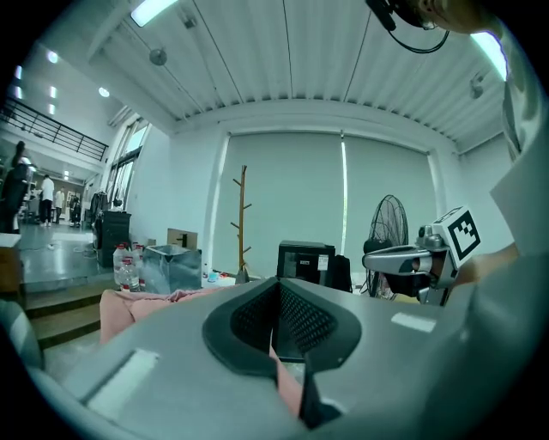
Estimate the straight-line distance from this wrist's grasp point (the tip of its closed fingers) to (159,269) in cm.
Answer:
149.5

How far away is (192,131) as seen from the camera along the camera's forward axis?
1675 mm

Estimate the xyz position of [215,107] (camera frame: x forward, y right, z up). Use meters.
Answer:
(1.538, -0.933, 1.681)

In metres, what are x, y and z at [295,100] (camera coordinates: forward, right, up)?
(1.380, 0.262, 1.567)

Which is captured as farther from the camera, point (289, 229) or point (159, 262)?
point (289, 229)

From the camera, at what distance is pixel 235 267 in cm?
158.0

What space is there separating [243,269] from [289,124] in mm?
1857

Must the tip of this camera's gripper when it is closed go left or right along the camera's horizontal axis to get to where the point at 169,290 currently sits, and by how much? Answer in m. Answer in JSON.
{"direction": "left", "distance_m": 1.036}

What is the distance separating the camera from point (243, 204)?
3.625 feet

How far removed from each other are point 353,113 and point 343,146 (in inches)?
19.40

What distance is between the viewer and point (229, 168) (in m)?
1.73

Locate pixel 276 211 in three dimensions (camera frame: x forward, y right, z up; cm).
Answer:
(157.9, 0.8, 5.7)

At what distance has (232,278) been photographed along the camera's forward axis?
161.2cm

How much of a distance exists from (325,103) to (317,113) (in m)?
0.18

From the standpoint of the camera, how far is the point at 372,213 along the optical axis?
1.44m

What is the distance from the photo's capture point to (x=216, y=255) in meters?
1.63

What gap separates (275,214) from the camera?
1577 millimetres

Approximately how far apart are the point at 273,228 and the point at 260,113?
1561 millimetres

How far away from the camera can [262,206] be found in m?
1.60

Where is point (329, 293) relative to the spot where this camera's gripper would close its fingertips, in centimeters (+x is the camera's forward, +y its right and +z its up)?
(-3.4, 2.8, 0.1)

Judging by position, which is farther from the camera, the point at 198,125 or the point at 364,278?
the point at 198,125

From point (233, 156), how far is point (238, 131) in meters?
0.43

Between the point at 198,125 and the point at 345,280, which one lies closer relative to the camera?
the point at 345,280

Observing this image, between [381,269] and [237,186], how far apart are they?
1.75m

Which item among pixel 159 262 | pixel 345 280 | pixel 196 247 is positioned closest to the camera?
pixel 159 262

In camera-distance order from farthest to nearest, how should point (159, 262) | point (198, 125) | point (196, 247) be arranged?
1. point (198, 125)
2. point (196, 247)
3. point (159, 262)

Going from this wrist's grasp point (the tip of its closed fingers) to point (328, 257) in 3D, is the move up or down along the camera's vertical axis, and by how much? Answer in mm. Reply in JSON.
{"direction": "down", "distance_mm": 219}
